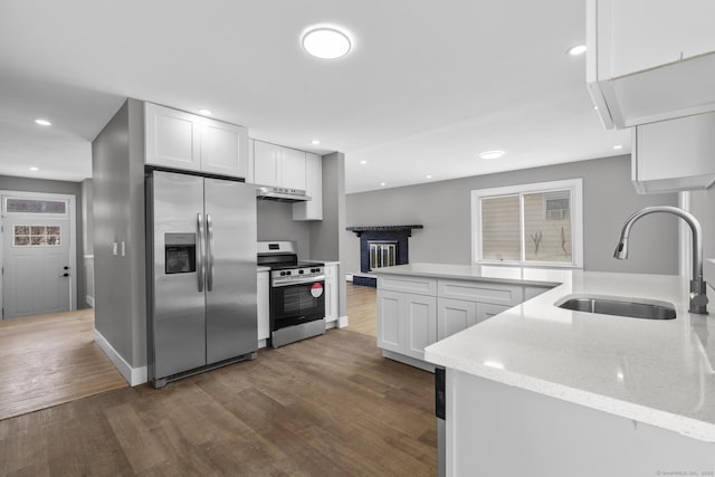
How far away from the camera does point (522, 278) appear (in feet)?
7.82

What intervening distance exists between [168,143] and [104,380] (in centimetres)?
211

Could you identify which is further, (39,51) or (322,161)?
(322,161)

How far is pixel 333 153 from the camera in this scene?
15.1 ft

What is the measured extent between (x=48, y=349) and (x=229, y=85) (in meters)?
3.61

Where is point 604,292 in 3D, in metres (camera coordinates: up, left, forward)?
(-0.28, -1.29, 1.76)

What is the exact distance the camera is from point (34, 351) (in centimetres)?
369

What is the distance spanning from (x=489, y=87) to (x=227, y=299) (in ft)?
9.60

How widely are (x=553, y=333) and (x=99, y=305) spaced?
14.5 feet

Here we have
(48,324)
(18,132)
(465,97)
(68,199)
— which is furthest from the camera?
(68,199)

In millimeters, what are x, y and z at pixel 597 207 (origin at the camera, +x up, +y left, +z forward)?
(473, -3626, 5125)

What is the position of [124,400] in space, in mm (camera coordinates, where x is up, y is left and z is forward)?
(-1220, 1754, 2551)

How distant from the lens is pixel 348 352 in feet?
11.6

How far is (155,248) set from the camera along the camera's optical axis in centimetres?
275

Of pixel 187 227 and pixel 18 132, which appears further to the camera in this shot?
pixel 18 132

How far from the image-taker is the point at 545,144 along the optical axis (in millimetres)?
4316

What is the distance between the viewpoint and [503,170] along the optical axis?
19.6 ft

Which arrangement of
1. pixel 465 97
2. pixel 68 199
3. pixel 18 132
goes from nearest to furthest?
pixel 465 97, pixel 18 132, pixel 68 199

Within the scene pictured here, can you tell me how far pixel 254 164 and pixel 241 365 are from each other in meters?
2.16

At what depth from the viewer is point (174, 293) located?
285cm

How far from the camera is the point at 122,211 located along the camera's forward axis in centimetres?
301

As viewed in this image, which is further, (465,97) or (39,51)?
(465,97)

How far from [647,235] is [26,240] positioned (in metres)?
9.66
